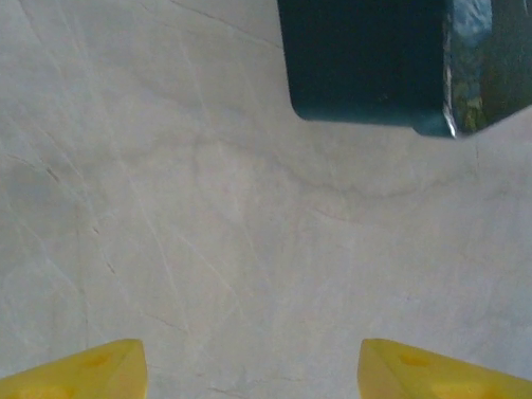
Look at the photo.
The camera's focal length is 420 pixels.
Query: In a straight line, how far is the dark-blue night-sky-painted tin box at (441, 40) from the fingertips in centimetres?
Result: around 10.2 centimeters
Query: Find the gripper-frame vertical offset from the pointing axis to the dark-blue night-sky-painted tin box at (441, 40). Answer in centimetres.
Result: up by 6.2 centimeters
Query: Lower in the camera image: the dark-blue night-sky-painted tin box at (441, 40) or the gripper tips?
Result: the gripper tips
